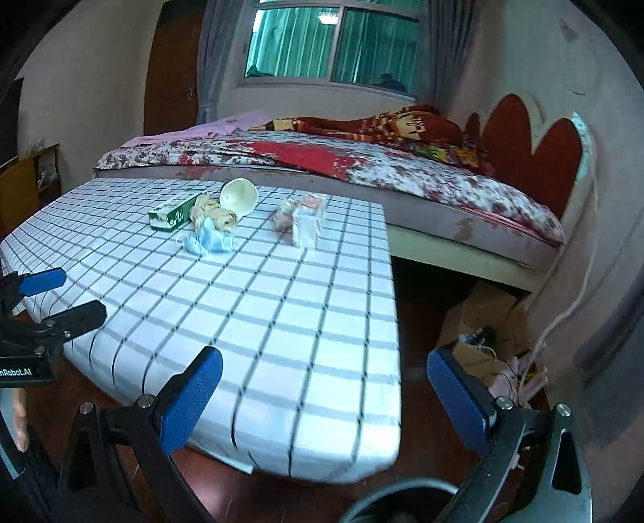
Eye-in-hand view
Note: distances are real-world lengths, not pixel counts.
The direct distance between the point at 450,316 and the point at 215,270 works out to 83.3 centimetres.
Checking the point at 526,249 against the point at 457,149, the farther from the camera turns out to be the point at 457,149.
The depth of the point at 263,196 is 51.6 centimetres.
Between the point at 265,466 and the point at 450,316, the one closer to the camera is the point at 265,466.
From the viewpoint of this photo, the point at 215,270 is 28.7 centimetres away.
